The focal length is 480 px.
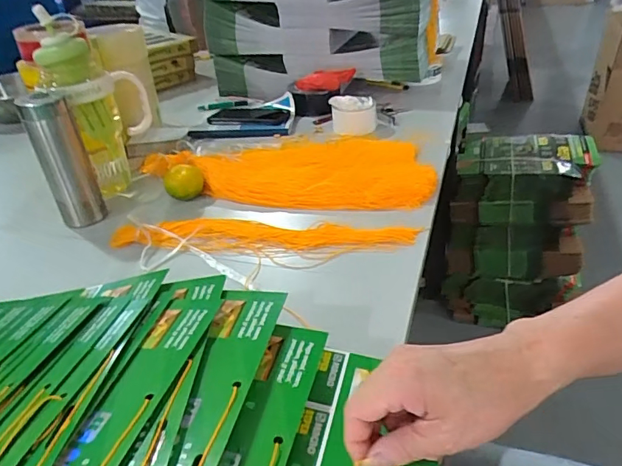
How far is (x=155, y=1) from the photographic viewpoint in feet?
6.750

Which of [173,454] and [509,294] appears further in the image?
[509,294]

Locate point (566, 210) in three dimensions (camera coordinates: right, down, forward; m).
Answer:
(0.667, -0.058, 1.260)

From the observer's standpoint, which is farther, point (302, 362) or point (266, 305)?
point (266, 305)

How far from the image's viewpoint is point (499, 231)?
4.366 ft

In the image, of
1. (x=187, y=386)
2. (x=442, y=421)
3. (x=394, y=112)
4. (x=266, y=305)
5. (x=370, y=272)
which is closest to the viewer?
(x=442, y=421)

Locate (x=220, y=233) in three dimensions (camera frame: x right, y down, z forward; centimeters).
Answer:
(-12.3, 0.0, 65.2)

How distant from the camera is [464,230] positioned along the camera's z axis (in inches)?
52.74

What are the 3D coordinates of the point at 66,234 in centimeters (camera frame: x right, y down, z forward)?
(-34.8, 0.2, 68.6)

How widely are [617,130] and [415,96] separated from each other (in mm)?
1566

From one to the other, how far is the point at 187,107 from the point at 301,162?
0.437m

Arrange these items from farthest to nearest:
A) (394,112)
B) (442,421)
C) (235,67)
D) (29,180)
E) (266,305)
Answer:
(235,67) > (394,112) > (29,180) > (266,305) > (442,421)

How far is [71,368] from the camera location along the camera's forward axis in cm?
37.9

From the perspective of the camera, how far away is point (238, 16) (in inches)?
42.26

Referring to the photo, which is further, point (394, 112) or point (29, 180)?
point (394, 112)

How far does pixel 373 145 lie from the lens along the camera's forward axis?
854mm

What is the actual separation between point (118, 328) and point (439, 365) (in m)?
0.269

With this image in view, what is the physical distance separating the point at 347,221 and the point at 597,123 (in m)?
1.941

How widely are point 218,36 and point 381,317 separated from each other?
84.9 centimetres

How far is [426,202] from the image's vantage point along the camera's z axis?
26.65 inches

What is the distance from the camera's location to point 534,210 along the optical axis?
4.143 ft

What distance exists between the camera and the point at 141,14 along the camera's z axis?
2.149 m

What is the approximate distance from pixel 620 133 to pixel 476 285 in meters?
1.289
